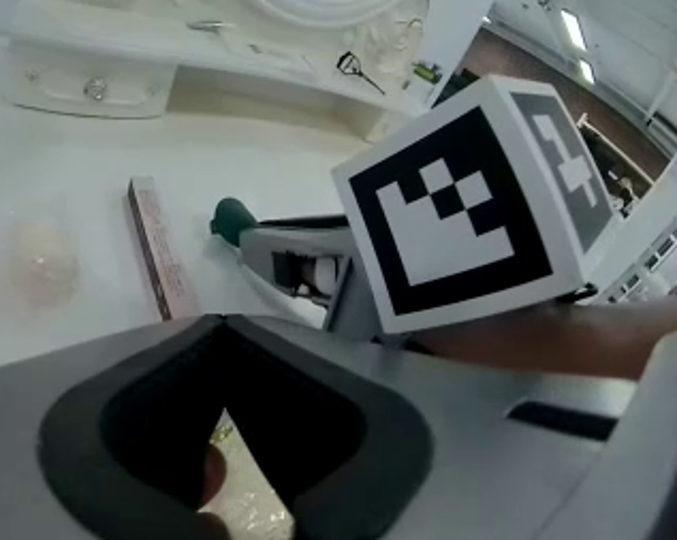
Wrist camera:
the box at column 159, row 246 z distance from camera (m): 0.191
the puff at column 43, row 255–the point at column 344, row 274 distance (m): 0.185
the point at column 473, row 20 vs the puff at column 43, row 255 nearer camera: puff at column 43, row 255
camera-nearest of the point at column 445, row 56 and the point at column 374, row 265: point at column 374, row 265
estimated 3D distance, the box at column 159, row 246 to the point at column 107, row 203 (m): 0.068
